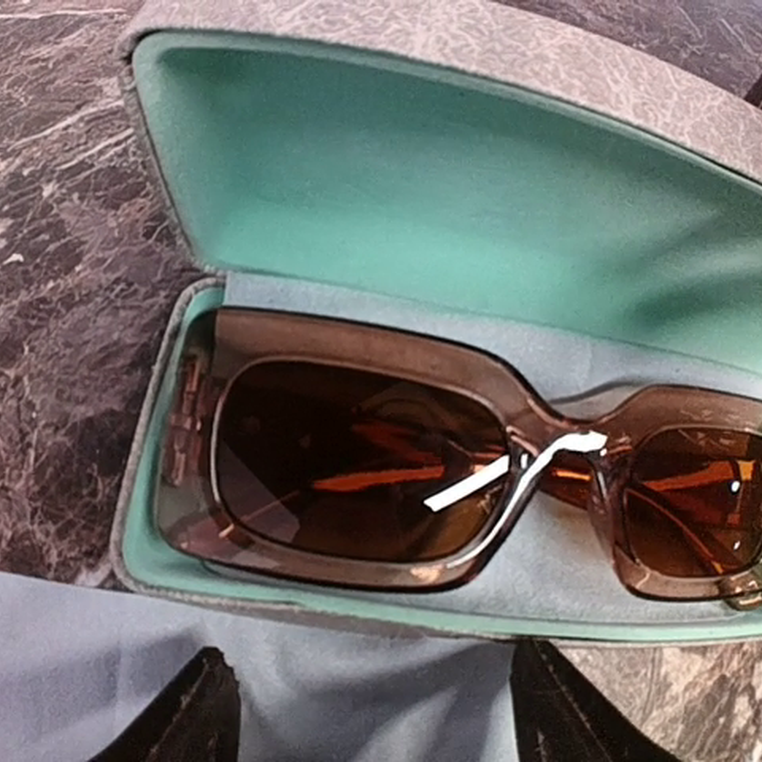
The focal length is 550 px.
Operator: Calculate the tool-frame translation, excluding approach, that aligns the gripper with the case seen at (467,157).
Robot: Move the gripper 11mm right and 87mm up.
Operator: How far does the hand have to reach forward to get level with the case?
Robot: Looks like 13mm.
